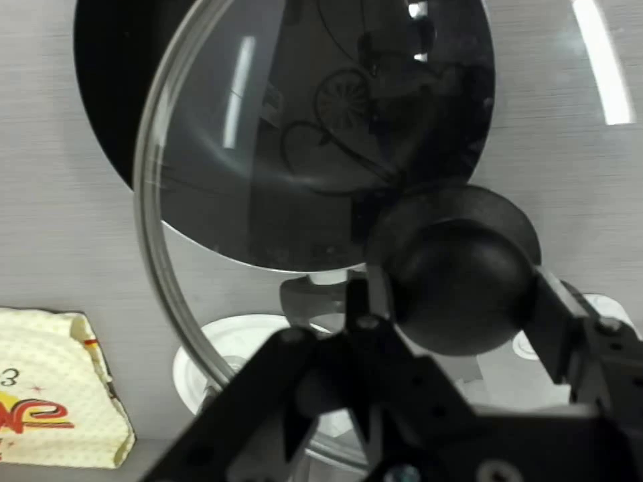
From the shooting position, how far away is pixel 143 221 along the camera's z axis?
215 millimetres

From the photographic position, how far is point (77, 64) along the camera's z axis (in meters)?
0.305

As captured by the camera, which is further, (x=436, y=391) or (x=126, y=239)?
(x=126, y=239)

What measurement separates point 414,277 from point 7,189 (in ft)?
1.495

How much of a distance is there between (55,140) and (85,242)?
10.7 centimetres

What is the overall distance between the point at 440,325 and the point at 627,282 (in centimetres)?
40.7

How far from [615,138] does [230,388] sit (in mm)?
400

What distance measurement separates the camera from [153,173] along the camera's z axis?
8.21 inches

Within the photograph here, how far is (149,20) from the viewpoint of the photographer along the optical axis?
0.354 metres

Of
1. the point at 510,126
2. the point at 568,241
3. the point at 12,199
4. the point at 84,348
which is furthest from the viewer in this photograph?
the point at 84,348

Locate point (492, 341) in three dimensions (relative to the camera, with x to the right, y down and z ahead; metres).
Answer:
(0.055, 0.033, 0.154)

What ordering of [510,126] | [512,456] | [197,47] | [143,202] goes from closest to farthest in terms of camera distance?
[512,456] < [197,47] < [143,202] < [510,126]

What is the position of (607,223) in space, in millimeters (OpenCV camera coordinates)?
(261, -16, 429)

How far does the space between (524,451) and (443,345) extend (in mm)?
75

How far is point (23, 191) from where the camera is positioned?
0.476m

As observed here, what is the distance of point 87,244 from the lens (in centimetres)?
50.6

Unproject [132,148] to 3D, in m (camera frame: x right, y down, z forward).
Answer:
(-0.130, -0.064, 0.353)

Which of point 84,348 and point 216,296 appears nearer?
point 216,296

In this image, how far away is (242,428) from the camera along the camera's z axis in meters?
0.091

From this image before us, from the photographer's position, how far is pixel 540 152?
1.309 ft

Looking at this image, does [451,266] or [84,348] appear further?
[84,348]

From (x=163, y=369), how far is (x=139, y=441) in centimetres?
14.5

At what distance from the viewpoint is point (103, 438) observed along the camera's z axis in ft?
2.131
